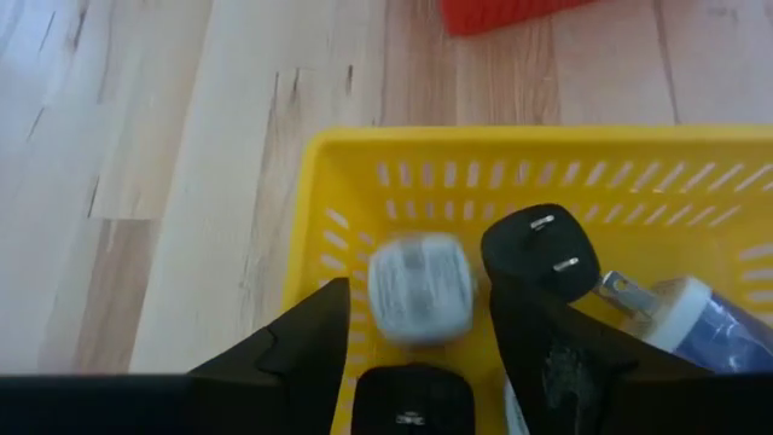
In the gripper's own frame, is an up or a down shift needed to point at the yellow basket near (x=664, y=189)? Move up.
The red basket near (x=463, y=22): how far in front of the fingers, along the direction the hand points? About 3.7 inches, forward only.
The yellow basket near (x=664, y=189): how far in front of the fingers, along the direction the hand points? About 0.6 inches, forward only.
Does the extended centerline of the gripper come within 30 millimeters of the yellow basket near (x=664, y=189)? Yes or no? no
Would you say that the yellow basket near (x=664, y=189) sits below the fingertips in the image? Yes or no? No.
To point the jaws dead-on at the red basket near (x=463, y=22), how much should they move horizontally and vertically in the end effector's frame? Go 0.9 inches right and 3.1 inches up.
